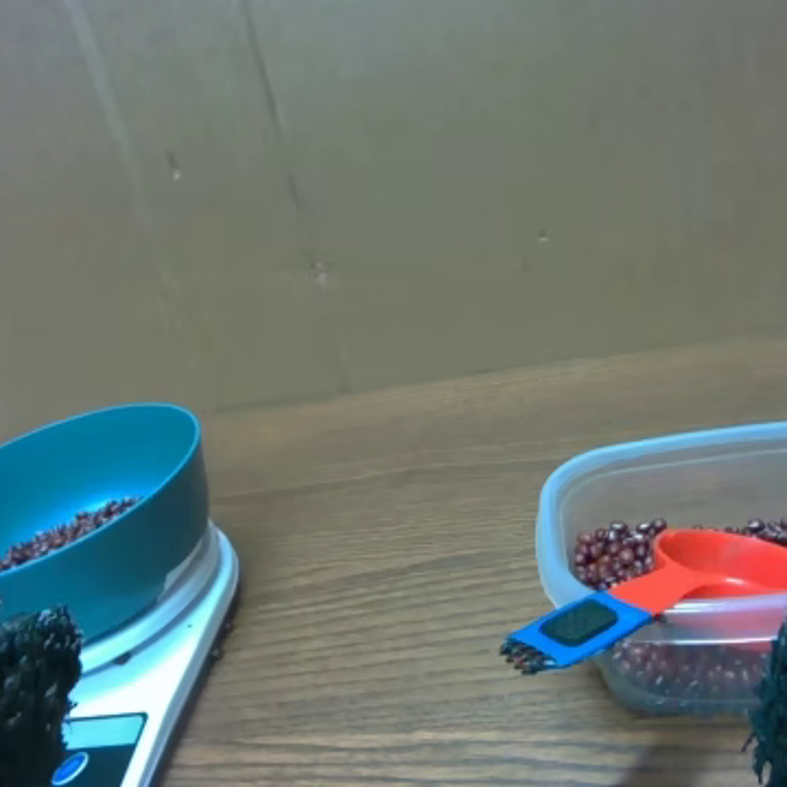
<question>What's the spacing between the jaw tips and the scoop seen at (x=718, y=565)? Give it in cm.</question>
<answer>22.3 cm</answer>
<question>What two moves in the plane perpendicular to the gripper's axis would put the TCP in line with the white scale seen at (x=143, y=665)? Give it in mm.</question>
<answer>left: 141 mm / down: 196 mm</answer>
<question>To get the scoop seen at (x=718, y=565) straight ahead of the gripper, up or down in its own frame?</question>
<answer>down</answer>
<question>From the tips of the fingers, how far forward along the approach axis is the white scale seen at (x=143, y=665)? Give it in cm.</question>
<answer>18.7 cm</answer>
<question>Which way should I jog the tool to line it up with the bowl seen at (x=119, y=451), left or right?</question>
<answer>left</answer>
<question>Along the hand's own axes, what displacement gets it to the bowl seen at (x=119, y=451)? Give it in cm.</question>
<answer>left: 19.6 cm / down: 14.8 cm / forward: 31.6 cm</answer>
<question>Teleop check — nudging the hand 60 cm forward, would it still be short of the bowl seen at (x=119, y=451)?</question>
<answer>no</answer>
